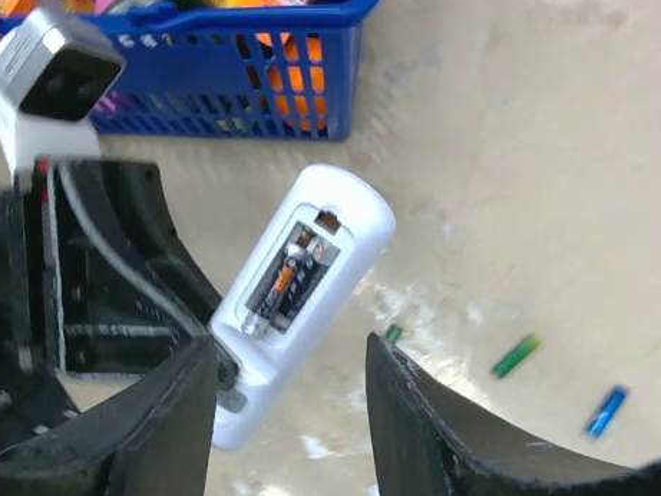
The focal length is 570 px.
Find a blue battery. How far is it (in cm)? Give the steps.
Location: (615, 399)
Edges: (592, 434), (622, 387)
Apparent size = √((622 − 592)² + (434 − 387)²) = 56 px
Physical size ≈ 4.3 cm
Distance = focal length × physical size ÷ apparent size = 570 × 4.3 ÷ 56 = 43.8 cm
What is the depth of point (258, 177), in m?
0.526
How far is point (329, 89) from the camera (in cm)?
41.8
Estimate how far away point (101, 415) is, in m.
0.091
